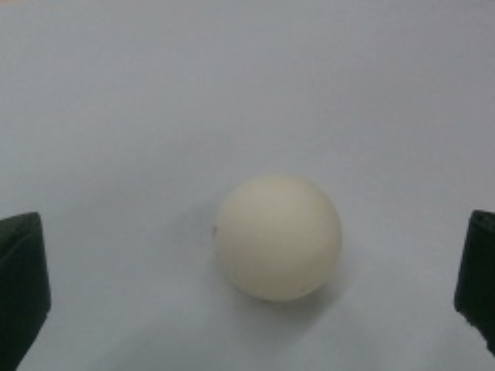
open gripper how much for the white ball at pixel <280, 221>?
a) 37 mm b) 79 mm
a
